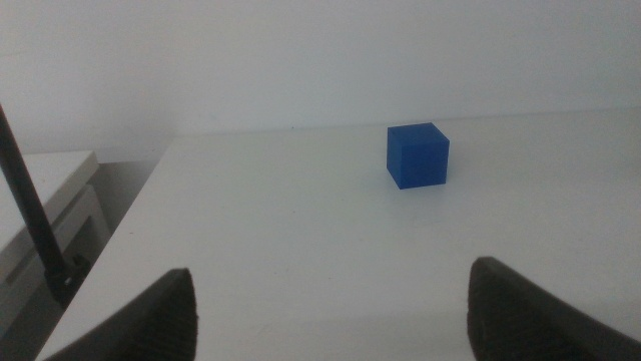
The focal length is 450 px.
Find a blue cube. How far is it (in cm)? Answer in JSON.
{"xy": [418, 155], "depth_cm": 46.4}
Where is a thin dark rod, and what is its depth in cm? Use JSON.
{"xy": [36, 226], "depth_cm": 45.4}
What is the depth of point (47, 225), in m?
0.465
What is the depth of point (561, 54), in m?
0.581
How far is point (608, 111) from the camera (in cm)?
61.6
